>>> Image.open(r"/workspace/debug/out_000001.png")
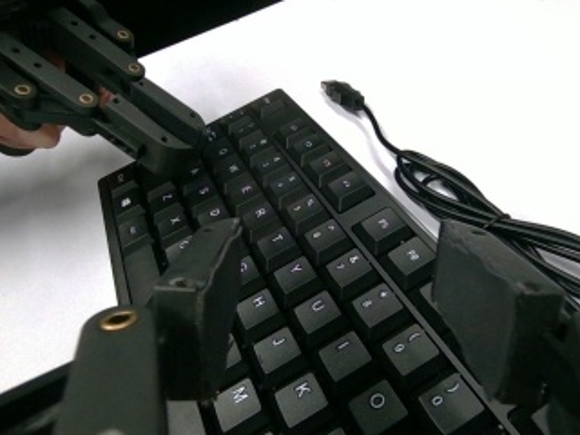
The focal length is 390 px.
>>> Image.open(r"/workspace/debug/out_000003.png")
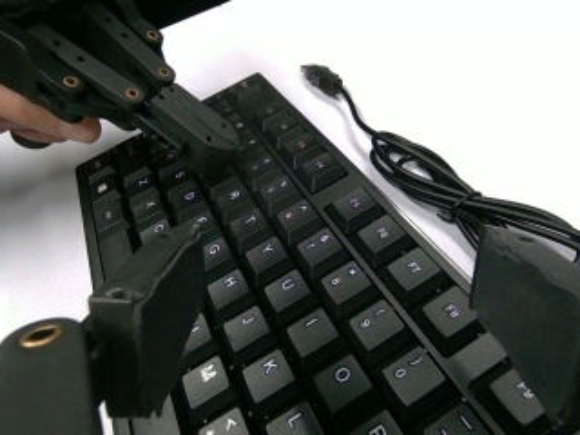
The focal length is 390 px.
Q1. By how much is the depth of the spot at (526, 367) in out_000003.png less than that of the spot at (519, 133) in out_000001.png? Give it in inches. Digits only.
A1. 5.1

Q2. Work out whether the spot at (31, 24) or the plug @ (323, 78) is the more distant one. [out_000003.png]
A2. plug @ (323, 78)

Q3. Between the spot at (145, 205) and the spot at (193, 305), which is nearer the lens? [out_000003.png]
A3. spot at (193, 305)

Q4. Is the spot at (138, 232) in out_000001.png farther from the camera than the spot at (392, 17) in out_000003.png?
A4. no

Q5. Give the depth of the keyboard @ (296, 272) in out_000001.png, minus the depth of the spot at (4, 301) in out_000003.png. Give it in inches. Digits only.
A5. -1.8

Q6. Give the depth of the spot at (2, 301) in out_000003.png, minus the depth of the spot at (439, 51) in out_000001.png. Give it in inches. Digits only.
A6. -2.9

